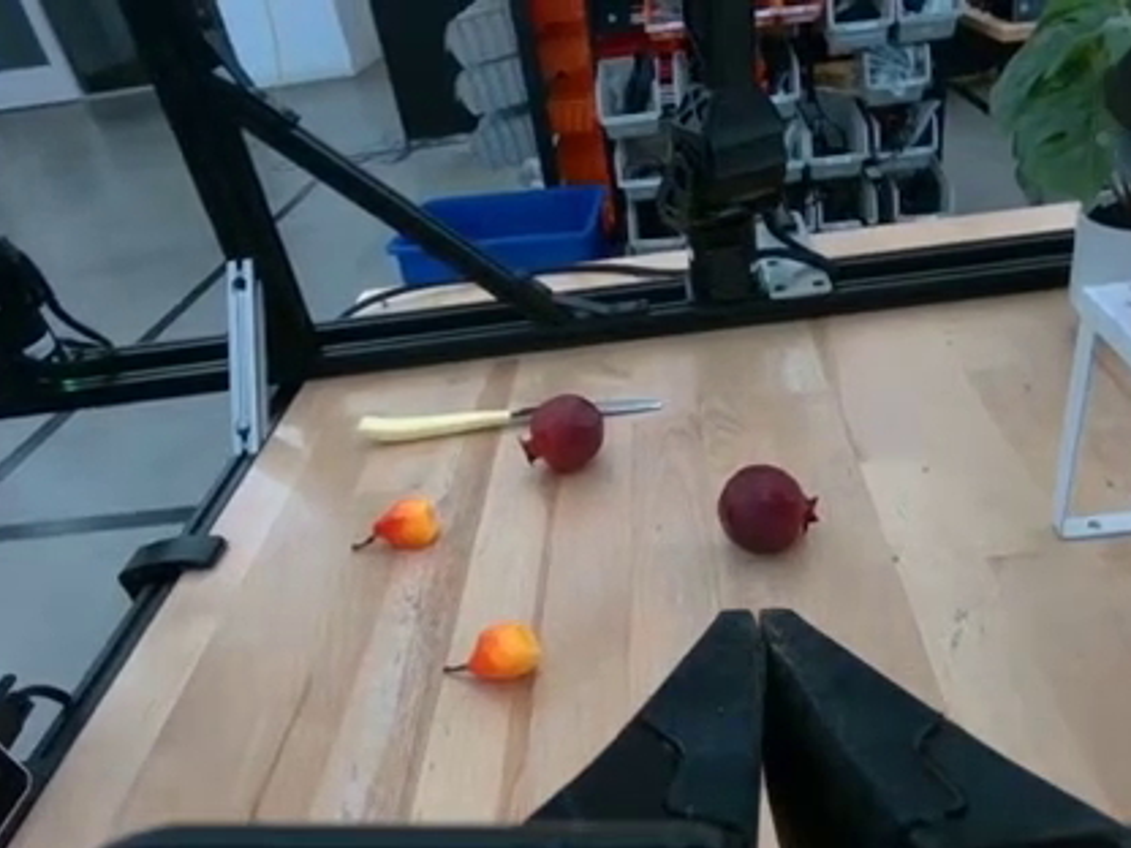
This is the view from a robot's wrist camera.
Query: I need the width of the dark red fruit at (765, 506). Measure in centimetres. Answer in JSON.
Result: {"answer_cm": 4.8}
